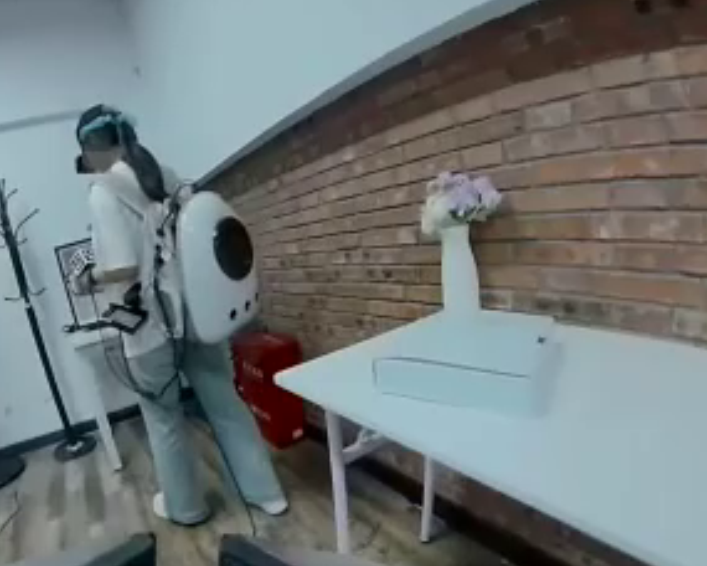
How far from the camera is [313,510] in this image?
1335 mm

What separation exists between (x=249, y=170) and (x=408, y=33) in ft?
3.727

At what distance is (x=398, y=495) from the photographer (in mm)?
1425

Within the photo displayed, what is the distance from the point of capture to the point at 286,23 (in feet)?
3.889

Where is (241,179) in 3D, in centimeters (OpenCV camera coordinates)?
(-54.6, -55.0, 192.3)

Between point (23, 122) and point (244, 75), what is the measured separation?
1611mm

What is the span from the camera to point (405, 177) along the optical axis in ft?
3.988

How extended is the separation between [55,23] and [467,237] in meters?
2.864

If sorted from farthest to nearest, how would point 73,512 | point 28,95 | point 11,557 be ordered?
point 28,95 → point 73,512 → point 11,557

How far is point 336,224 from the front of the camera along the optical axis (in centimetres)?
148.1

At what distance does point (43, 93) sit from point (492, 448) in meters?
2.879

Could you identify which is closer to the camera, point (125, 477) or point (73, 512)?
point (73, 512)

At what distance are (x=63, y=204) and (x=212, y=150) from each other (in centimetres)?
110.6

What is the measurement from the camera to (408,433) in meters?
0.524

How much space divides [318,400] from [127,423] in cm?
212.4

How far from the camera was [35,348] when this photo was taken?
1.719 meters

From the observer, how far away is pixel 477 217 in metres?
0.992

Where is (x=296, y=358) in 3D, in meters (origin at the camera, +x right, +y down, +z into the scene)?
(-0.262, 0.361, 1.810)

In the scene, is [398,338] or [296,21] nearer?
[398,338]

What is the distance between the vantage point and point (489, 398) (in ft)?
1.839

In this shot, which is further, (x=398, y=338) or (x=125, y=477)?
(x=125, y=477)

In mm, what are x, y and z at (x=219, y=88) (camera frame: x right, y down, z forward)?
(-527, -895, 1580)

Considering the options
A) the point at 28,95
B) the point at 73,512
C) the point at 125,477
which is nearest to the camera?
the point at 73,512
